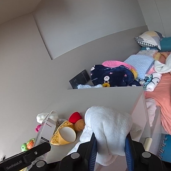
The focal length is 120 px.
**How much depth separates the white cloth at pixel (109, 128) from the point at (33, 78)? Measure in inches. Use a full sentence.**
Along the optical axis, the point at (33, 78) is offset behind the white cloth at pixel (109, 128) by 19.9 inches.

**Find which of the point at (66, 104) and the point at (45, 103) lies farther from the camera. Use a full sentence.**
From the camera's viewpoint, the farther of the point at (66, 104) and the point at (45, 103) is the point at (45, 103).

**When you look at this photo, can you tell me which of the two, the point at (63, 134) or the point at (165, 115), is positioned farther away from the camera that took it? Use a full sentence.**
Looking at the point at (63, 134) and the point at (165, 115), the one further back is the point at (165, 115).

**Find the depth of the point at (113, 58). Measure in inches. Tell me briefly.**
The scene depth at the point at (113, 58) is 45.5 inches.

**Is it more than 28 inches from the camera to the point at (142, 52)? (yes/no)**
yes

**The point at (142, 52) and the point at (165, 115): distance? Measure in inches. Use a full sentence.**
The Euclidean distance from the point at (142, 52) to the point at (165, 115) measures 43.3 inches.

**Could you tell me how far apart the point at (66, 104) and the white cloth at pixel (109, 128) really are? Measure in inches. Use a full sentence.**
Going straight from the point at (66, 104) to the white cloth at pixel (109, 128) covers 18.5 inches.

